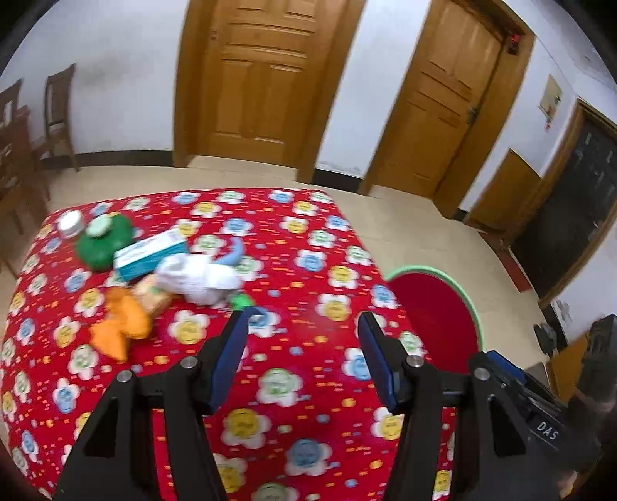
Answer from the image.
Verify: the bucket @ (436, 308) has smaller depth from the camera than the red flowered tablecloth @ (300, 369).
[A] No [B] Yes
[A]

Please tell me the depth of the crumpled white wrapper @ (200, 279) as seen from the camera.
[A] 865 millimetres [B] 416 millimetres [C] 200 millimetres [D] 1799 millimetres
[C]

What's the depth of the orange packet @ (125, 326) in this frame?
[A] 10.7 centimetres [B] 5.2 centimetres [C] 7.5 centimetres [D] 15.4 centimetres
[D]

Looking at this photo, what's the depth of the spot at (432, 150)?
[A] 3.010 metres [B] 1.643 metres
[B]

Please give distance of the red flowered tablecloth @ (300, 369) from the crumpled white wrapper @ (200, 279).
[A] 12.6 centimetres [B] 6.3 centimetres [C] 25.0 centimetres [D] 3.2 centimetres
[A]

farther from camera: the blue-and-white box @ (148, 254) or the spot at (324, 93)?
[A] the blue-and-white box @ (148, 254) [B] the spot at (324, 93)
[B]

